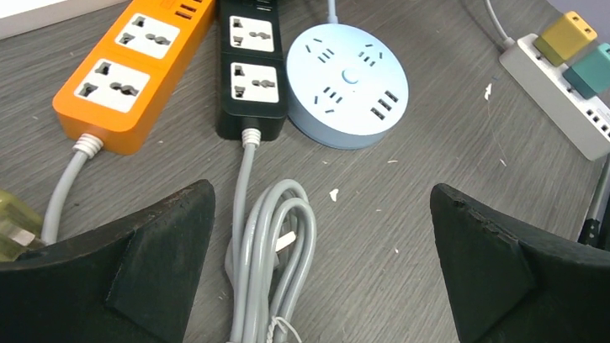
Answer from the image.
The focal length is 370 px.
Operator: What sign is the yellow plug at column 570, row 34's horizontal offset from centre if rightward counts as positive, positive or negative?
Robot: positive
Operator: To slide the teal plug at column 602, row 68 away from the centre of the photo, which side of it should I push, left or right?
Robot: left
